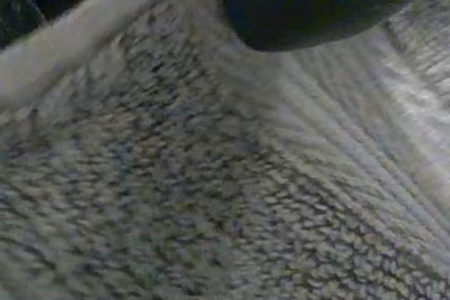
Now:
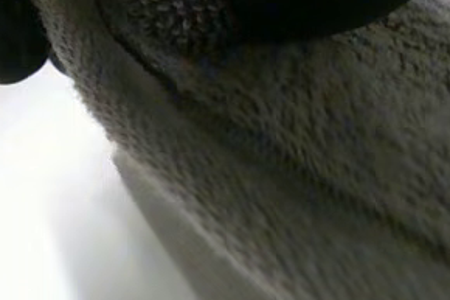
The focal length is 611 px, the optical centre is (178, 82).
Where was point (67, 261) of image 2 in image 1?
out of view
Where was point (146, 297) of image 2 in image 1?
out of view
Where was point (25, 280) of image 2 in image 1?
out of view
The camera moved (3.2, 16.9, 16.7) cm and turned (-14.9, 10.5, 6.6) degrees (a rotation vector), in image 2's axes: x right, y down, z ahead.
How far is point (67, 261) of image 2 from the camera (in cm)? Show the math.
Match in image 1: out of view, so can't triangulate
Depth ≈ 21.9 cm
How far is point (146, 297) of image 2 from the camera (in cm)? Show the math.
Match in image 1: out of view, so can't triangulate
Depth ≈ 18.1 cm
